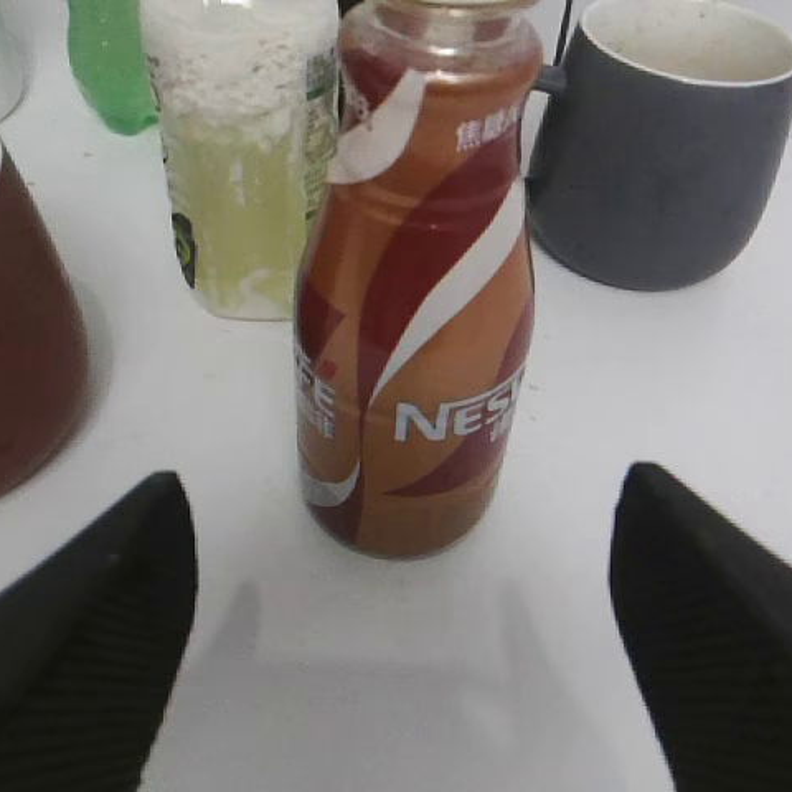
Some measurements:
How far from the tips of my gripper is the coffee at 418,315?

It measures 5.2cm.

